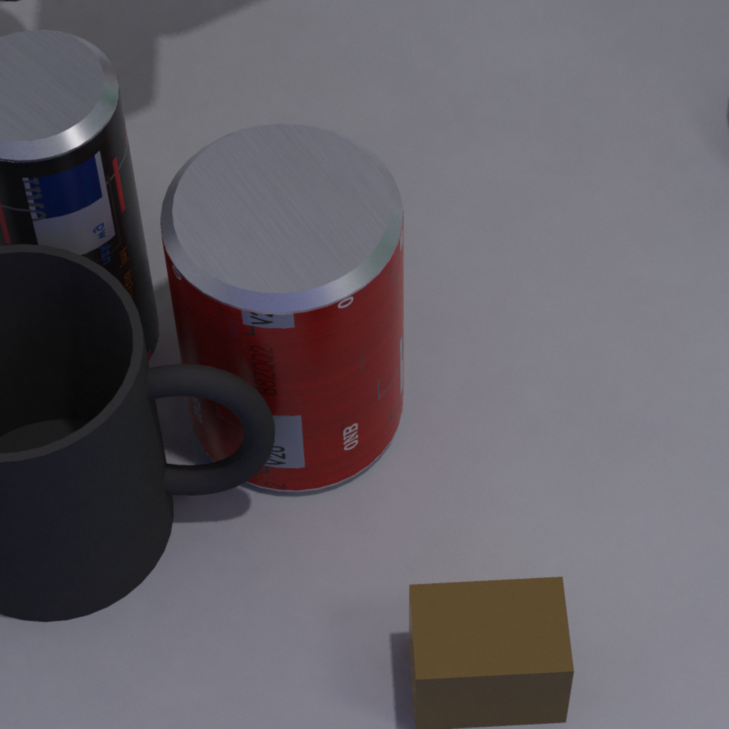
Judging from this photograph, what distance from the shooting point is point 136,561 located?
654 millimetres

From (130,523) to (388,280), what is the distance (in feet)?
0.37

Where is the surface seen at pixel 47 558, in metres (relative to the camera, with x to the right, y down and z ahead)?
(-0.098, 0.060, 0.625)

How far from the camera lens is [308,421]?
646mm

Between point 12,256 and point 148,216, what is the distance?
13.6 centimetres

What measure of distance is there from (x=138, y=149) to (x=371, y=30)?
10.8 cm

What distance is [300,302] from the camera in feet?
1.96

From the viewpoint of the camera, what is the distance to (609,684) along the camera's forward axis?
643 mm

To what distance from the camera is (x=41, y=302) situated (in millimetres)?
643

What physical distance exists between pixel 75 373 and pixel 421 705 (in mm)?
161

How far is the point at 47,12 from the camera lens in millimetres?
815

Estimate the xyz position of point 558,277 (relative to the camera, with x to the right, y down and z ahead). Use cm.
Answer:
(7.0, -3.2, 73.5)

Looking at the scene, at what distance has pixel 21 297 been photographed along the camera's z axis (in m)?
0.64

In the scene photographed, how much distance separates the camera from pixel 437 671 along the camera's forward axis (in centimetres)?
60.7

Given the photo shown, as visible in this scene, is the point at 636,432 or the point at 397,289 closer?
the point at 397,289

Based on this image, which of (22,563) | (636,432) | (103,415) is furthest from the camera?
(636,432)

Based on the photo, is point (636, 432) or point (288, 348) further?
point (636, 432)
